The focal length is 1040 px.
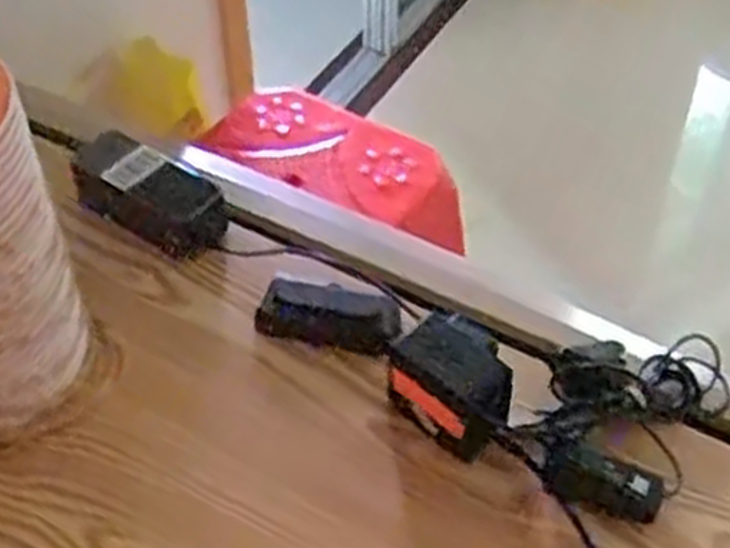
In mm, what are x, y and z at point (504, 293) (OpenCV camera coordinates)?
(111, 15, 826)

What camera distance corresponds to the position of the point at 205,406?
75.5 cm

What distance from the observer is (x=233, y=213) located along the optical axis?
87.3cm

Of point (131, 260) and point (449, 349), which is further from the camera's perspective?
point (131, 260)

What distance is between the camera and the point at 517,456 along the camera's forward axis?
702 millimetres

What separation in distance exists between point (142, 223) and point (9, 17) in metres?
0.568

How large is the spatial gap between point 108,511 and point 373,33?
5.932ft

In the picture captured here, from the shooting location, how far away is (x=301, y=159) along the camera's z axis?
121.2 cm

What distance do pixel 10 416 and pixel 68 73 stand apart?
0.715 m

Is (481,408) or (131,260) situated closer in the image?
(481,408)

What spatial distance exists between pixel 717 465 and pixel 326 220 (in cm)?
37.6

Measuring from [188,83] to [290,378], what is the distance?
2.331 ft

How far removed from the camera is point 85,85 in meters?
1.357

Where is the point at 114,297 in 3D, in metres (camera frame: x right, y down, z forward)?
(-0.194, 0.018, 0.824)

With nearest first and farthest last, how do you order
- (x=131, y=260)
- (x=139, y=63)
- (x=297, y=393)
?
(x=297, y=393)
(x=131, y=260)
(x=139, y=63)

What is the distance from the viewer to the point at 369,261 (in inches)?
34.02

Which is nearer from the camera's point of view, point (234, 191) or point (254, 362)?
point (254, 362)

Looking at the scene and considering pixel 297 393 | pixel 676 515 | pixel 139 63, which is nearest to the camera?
pixel 676 515

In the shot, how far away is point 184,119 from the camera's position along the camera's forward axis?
55.20 inches

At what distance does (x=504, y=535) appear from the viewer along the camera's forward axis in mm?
686

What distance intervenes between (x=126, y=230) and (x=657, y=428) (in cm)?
44.6

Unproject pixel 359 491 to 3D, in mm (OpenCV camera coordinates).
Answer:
(-3, 145, 714)

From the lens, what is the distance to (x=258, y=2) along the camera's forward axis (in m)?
2.658
